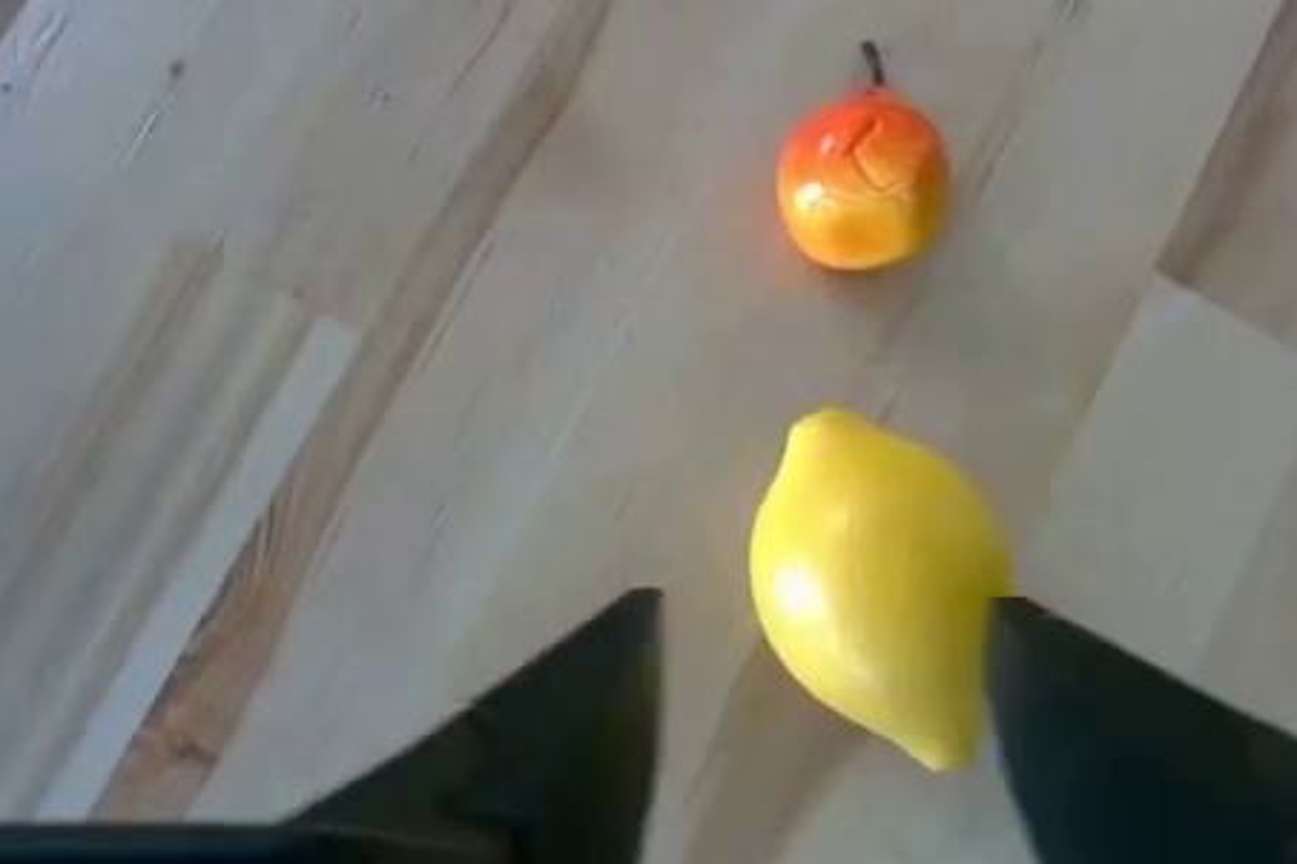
If y counts upward from the bottom of the image, does max(y of the fruit @ x=865, y=179, y of the lemon) equal the y of the fruit @ x=865, y=179?
Yes
If this photo were turned upside down, which would then appear higher in it: the lemon or the fruit @ x=865, y=179?
The lemon
